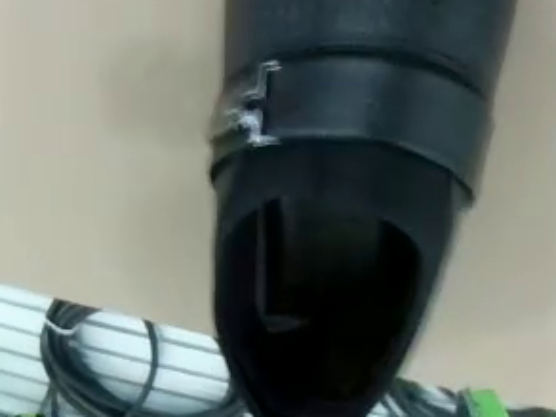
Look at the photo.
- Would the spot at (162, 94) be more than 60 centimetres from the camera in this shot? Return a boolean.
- False
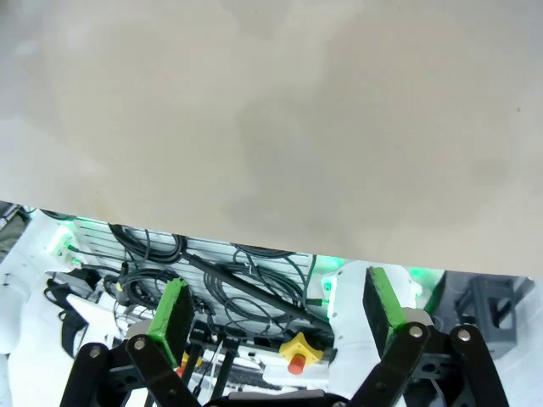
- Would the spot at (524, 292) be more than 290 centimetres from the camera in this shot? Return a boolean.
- False
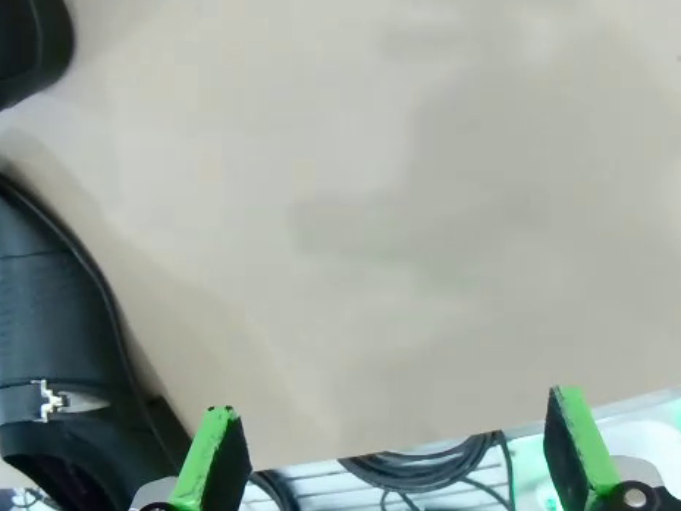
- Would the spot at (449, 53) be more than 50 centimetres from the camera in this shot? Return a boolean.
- False
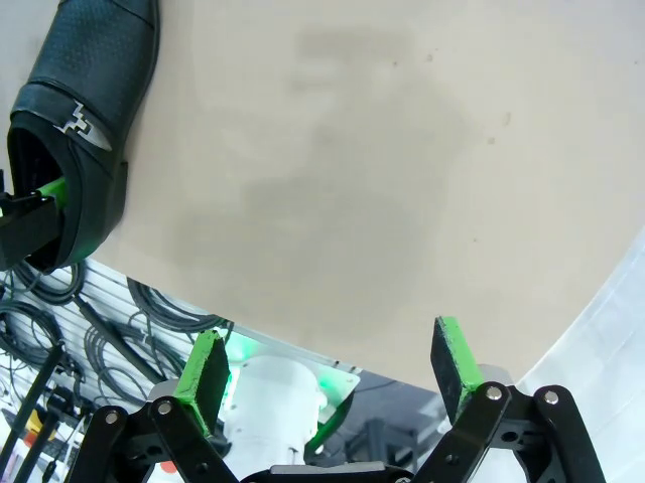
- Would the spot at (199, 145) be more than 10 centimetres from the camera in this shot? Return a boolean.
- True
